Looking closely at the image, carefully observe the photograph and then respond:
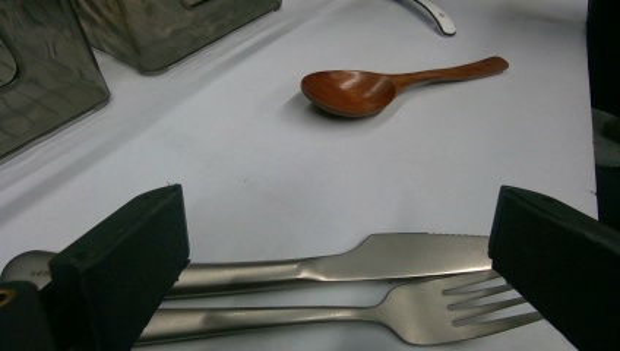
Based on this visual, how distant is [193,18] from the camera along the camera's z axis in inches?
8.04

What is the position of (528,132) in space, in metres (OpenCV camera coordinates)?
(0.144, -0.029, 0.208)

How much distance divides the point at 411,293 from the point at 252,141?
109 millimetres

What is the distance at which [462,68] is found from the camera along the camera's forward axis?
0.237 m

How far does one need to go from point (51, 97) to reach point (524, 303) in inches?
9.18

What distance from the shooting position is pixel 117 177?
0.491ft

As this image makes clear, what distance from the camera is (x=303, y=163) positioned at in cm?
16.9

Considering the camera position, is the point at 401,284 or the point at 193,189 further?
the point at 193,189

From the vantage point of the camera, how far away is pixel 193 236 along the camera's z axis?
0.440 feet

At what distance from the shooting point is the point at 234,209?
0.145m

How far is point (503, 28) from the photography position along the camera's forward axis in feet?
1.026

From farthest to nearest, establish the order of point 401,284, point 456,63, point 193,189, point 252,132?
point 456,63, point 252,132, point 193,189, point 401,284

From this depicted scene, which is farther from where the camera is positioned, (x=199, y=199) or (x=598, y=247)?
(x=199, y=199)

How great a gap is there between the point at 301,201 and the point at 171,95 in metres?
0.108

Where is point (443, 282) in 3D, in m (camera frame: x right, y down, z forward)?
(0.054, 0.044, 0.129)

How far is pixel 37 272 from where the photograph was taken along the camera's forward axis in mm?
113

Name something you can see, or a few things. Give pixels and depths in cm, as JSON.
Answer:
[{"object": "wooden spoon", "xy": [351, 92], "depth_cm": 19.3}, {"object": "metal knife", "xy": [394, 255], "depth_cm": 13.5}]

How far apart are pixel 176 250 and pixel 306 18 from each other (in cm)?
25.7
